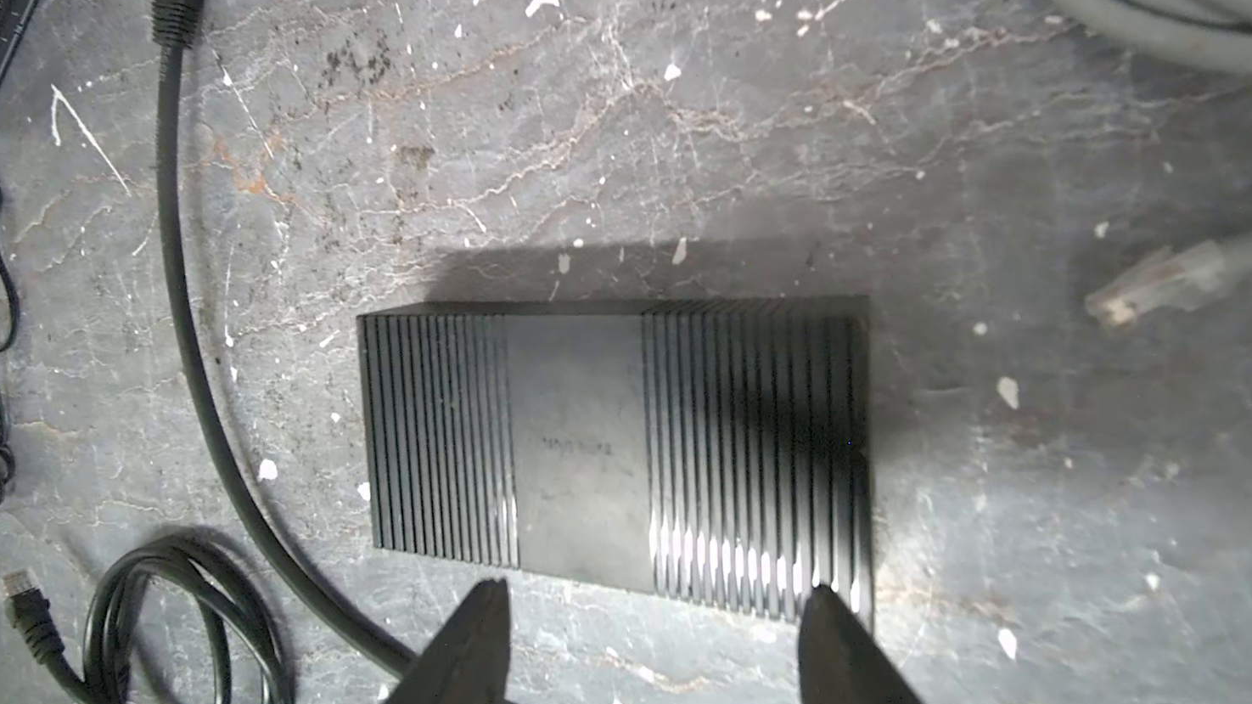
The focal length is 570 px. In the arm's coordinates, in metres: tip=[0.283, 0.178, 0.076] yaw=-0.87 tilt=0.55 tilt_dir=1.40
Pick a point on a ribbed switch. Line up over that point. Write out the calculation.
Ribbed switch: at (615, 444)
Where the gripper would land: (713, 507)
Offset right in the image ≈ -0.025 m
Offset up in the image ≈ 0.011 m
Image right, in the arm's axes = (cos(yaw), sin(yaw)) = (cos(-0.87), sin(-0.87)) = (0.645, -0.764)
Image up, in the arm's axes = (-sin(yaw), cos(yaw)) = (0.764, 0.645)
Move = offset right × image right + offset up × image up = -0.025 × (0.645, -0.764) + 0.011 × (0.764, 0.645) = (-0.008, 0.026) m
Goal = tip + move = (0.283, 0.178) + (-0.008, 0.026) = (0.275, 0.204) m
Length of the move = √((-0.008)² + 0.026²) = 0.027 m
Already lined up (within 0.02 m)? 0.027 ≥ 0.02, so no
